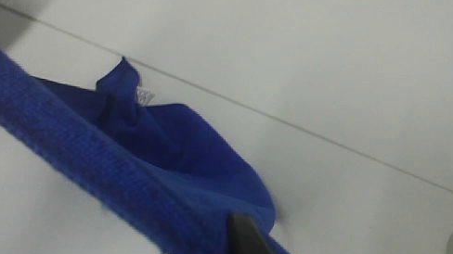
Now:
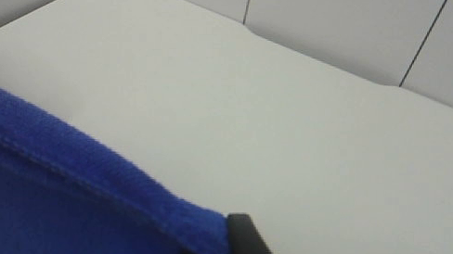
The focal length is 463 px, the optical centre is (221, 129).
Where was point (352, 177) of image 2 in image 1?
[402, 16]
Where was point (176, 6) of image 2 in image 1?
out of view
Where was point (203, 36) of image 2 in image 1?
out of view
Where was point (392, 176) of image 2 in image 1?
[450, 9]
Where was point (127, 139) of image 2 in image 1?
[138, 1]
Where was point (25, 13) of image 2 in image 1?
out of view
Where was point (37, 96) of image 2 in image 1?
out of view
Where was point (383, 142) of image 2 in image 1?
out of view
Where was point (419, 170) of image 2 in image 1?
out of view
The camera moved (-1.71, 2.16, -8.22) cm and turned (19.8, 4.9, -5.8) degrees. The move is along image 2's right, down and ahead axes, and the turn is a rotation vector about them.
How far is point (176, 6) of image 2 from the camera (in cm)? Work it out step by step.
Same point in image 1: out of view, so can't triangulate
Estimated depth: about 112.2 cm
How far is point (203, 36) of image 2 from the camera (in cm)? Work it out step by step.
Same point in image 1: out of view, so can't triangulate
Estimated depth: about 104.7 cm
